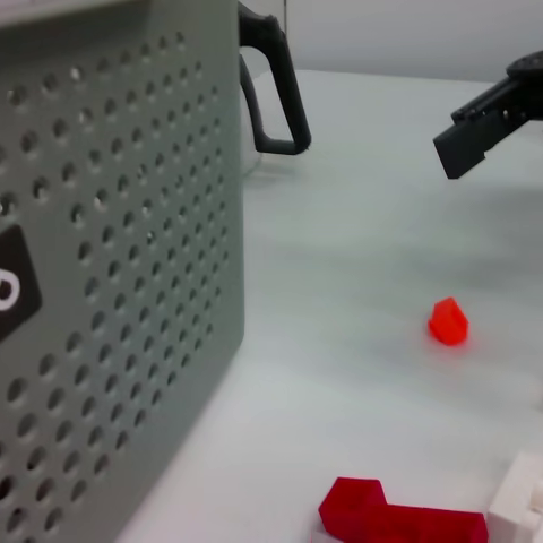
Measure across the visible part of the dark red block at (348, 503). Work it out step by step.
Physical span ~ 1.4 cm
Edges: (328, 492), (366, 514)
Span in the image = sqrt((366 - 328)**2 + (514 - 492)**2) = 44 px
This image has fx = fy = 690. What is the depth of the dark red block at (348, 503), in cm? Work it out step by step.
Distance = focal length * physical span / span in the image = 690 * 1.4 / 44 = 22.0 cm
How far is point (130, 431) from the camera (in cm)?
20.5
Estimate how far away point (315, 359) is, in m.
0.304
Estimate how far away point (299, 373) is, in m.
0.294
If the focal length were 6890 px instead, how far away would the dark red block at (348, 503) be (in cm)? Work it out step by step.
Distance = focal length * physical span / span in the image = 6890 * 1.4 / 44 = 219.2 cm
